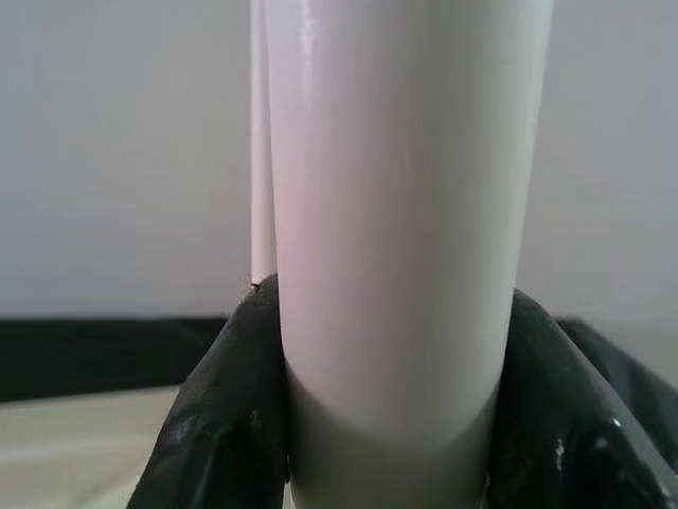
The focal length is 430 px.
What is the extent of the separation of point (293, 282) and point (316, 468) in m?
0.030

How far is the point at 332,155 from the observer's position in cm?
5.6

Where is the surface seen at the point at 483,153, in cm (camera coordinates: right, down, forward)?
(1.9, -1.3, 5.6)

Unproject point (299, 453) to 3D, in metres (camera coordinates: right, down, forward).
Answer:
(-0.007, 0.033, 0.069)

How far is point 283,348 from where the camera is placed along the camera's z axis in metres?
0.067

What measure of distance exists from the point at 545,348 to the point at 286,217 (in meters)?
0.043

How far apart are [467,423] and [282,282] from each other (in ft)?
0.113

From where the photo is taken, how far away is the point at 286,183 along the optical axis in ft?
0.198

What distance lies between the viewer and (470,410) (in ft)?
0.205

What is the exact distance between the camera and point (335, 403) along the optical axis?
62 millimetres

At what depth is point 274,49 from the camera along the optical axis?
0.193 feet

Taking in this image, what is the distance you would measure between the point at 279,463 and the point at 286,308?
0.023 metres

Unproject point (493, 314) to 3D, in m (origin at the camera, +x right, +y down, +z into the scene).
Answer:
(0.022, 0.009, 0.061)

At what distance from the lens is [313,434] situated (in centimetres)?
6.6

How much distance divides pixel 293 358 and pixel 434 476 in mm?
27

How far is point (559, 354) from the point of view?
2.42 inches

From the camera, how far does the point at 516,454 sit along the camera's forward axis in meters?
0.061
